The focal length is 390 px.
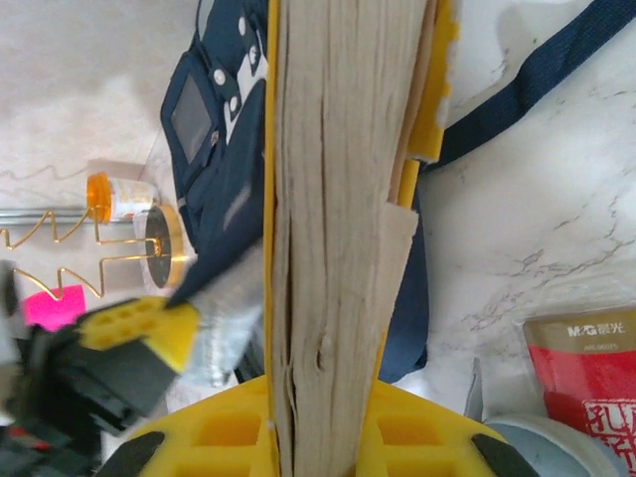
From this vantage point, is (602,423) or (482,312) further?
(482,312)

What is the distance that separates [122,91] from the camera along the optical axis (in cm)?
61.8

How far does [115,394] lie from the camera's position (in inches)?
8.62

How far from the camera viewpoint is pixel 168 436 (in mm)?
62

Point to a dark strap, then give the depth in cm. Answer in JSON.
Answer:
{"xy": [527, 90], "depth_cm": 22.2}

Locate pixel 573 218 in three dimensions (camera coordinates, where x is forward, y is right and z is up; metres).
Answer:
(0.213, 0.141, 0.013)

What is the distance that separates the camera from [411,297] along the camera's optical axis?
26.2 cm

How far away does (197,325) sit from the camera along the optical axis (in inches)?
9.24

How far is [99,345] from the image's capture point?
21.6 centimetres

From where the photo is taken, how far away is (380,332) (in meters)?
0.066

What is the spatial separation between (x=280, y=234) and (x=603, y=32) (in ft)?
0.745

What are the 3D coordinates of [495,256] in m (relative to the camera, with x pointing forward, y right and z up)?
(0.249, 0.114, -0.010)

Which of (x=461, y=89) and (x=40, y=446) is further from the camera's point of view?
(x=461, y=89)

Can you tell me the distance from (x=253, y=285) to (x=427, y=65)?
0.177 m

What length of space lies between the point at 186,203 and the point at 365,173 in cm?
47.3

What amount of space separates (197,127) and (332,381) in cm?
43.3

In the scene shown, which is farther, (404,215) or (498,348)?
(498,348)

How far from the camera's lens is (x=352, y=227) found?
0.200ft
